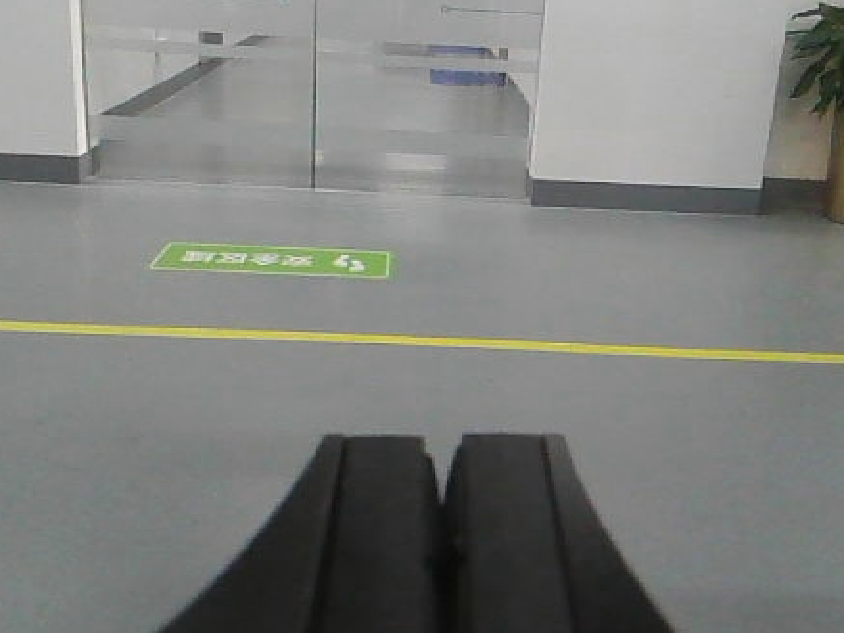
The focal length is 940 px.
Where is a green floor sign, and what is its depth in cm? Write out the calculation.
Position in the image: (188, 257)
Endpoints: (160, 254), (392, 265)
Apparent size = √((392 − 160)² + (265 − 254)²) = 232 px
Actual size ≈ 75.2 cm
Distance from the camera = focal length × actual size / apparent size = 940 × 75.2 / 232 = 304.7 cm
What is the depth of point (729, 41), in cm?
372.0
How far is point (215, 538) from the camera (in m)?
1.63
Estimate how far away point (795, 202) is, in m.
4.04
